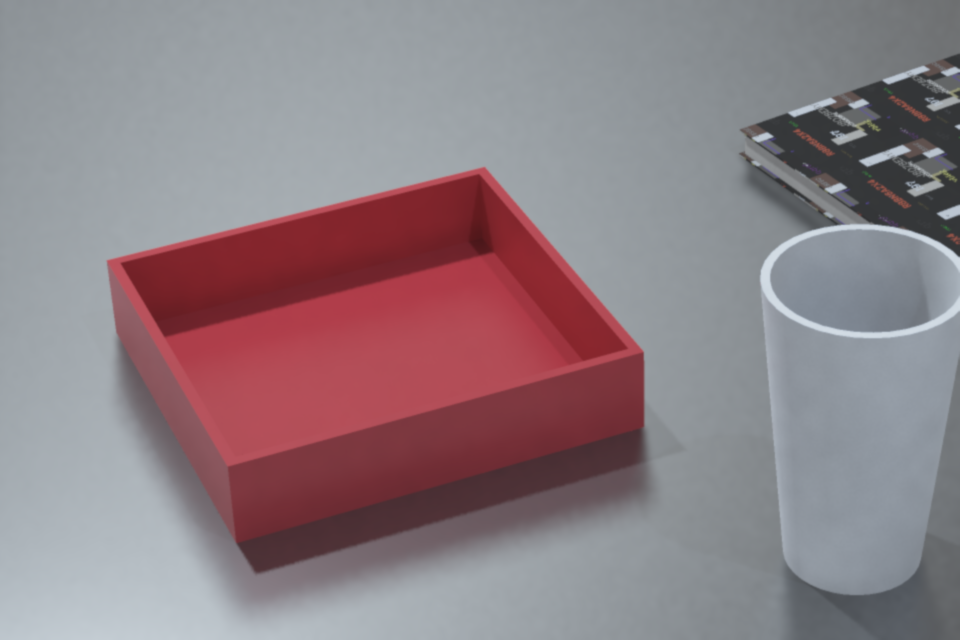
Q: Find the depth of the tray at column 372, row 350. (Unit: meters)
A: 1.03 m.
Q: I want the one farther from the camera, the spot at column 746, row 150 or the spot at column 627, row 444.
A: The spot at column 746, row 150.
Q: Which one's further back, the cup at column 859, row 397 or the spot at column 470, row 228?
A: The spot at column 470, row 228.
Q: distance from the cup at column 859, row 397 to the tray at column 372, row 350? (Unit: meters)
A: 0.24 m.
Q: Need to know the nearer one: the spot at column 953, row 43 or the spot at column 865, row 342.
A: The spot at column 865, row 342.
Q: which is deeper the spot at column 409, row 413 or the spot at column 361, row 11
A: The spot at column 361, row 11.
Q: Kindly provide the distance between the spot at column 953, row 43 and the spot at column 361, row 11. (Unit: meters)
A: 0.28 m.
